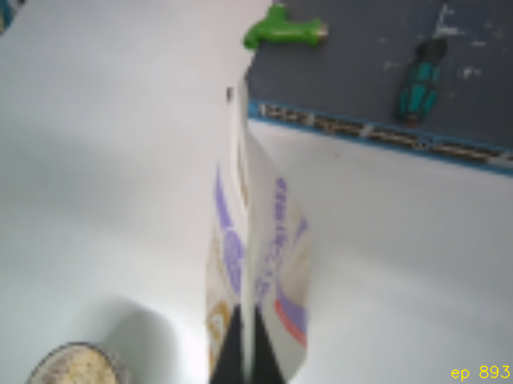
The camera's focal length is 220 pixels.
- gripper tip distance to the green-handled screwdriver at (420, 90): 256 millimetres
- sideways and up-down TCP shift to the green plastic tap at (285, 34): Right 49 millimetres / up 131 millimetres
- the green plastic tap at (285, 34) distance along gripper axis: 270 millimetres
